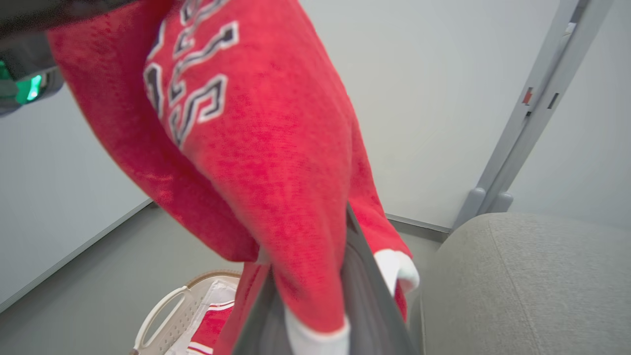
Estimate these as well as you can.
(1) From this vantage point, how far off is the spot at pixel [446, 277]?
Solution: The z-distance from the camera to the spot at pixel [446, 277] is 395mm.
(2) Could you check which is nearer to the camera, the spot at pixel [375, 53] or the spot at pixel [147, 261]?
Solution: When the spot at pixel [375, 53] and the spot at pixel [147, 261] are compared by distance to the camera, the closer is the spot at pixel [375, 53].
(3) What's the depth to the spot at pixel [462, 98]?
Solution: The distance from the camera to the spot at pixel [462, 98] comes out to 550mm.
